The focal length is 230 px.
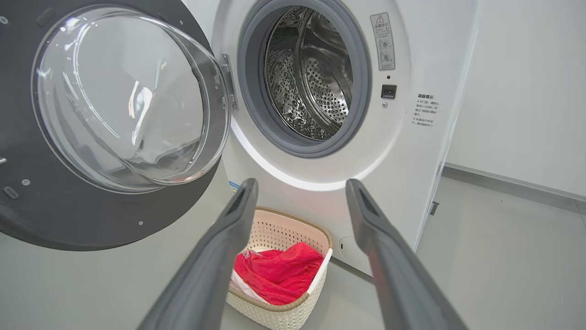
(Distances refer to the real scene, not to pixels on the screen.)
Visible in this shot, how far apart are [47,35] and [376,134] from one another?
1.420 feet

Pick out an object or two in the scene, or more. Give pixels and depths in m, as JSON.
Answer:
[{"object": "white wall", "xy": [527, 91], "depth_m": 0.594}]

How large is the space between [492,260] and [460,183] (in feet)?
1.25

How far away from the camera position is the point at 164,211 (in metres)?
0.38

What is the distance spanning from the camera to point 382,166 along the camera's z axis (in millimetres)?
368

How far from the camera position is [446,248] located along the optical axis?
59.8 centimetres

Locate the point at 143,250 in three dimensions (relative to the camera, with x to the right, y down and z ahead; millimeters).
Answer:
(-429, 192, 642)

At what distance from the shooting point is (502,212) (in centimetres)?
70.3

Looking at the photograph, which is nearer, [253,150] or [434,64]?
[434,64]

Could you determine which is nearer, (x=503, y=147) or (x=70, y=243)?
(x=70, y=243)

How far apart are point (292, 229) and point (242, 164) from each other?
0.713 ft

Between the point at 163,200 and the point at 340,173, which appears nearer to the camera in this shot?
the point at 163,200

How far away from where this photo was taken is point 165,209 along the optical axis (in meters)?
0.38

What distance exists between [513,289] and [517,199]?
1.389 feet

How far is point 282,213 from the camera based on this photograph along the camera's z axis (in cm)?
54.5

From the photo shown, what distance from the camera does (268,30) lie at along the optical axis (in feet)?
1.47

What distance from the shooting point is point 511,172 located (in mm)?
711

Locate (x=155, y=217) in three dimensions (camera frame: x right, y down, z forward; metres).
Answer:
(-0.224, 0.054, 0.365)
